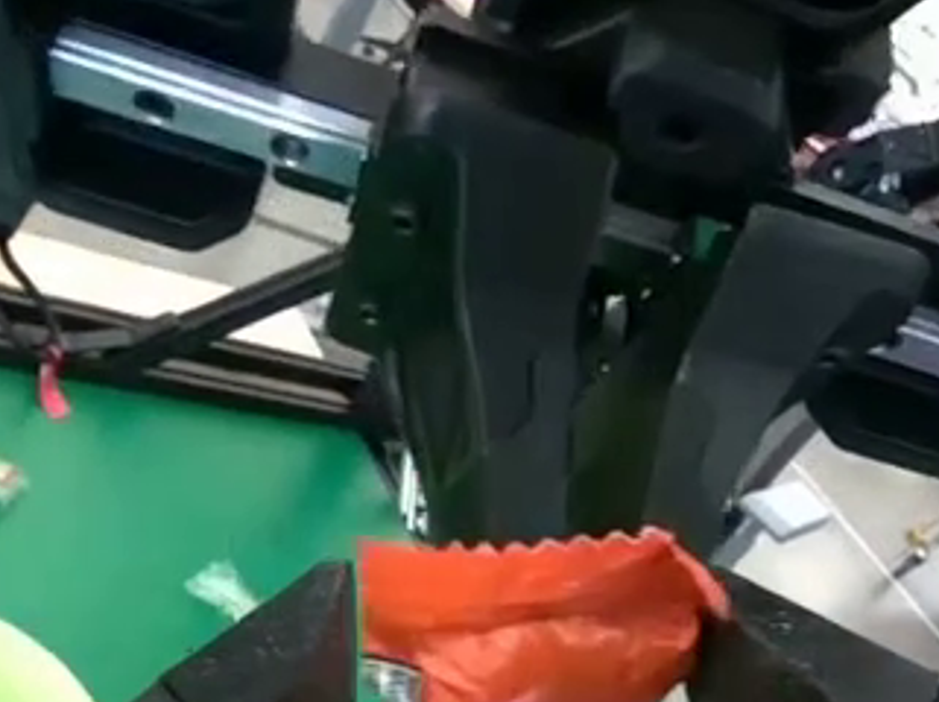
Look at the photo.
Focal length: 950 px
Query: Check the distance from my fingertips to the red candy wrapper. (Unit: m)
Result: 0.019
